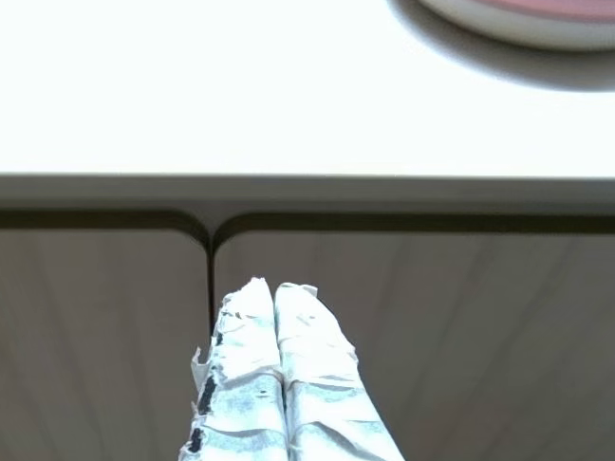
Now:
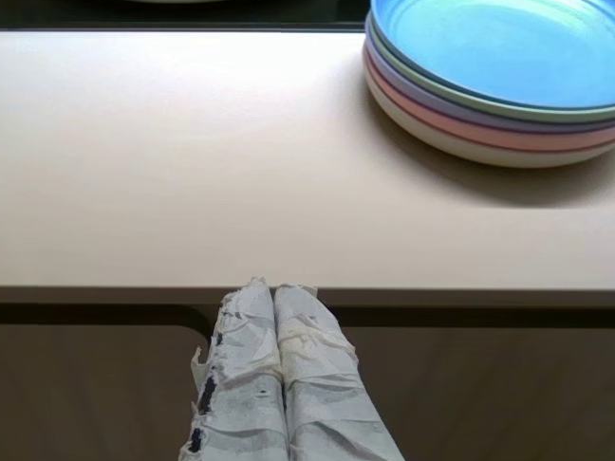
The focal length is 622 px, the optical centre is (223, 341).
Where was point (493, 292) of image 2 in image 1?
[547, 178]
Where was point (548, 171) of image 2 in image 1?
[603, 53]
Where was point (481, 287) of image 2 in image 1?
[534, 171]
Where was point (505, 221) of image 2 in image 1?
[557, 103]
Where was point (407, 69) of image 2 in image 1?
out of view
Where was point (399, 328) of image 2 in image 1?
[431, 231]
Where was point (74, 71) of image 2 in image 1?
out of view
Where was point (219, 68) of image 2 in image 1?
out of view
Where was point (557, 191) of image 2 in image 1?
out of view
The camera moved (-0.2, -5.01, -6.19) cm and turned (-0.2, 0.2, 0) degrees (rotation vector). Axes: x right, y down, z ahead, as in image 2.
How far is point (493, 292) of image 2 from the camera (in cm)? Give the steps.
Match in image 1: (547, 178)
Lens distortion: small
With the camera's turn undone = (547, 178) rotated by (0.2, -0.2, 0) degrees = (545, 176)
Shift in y = 176 - 292 = -116 px
Pixels from centre = 176 - 341 = -165 px
Depth = (focal length × move down - pixels from centre × move ahead) / shift = (622 × (-5.01) - (-165) × (-6.19)) / (-116) = (-3116.22 - 1021.35) / (-116) = -4137.57 / (-116) = 35.7 cm
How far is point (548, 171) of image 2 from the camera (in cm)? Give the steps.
Match in image 1: (603, 53)
Lens distortion: small
With the camera's turn undone = (603, 53) rotated by (0.2, -0.2, 0) degrees = (601, 51)
Shift in y = 51 - 171 = -120 px
Pixels from centre = 51 - 341 = -290 px
Depth = (focal length × move down - pixels from centre × move ahead) / shift = (622 × (-5.01) - (-290) × (-6.19)) / (-120) = (-3116.22 - 1795.1) / (-120) = -4911.32 / (-120) = 40.9 cm
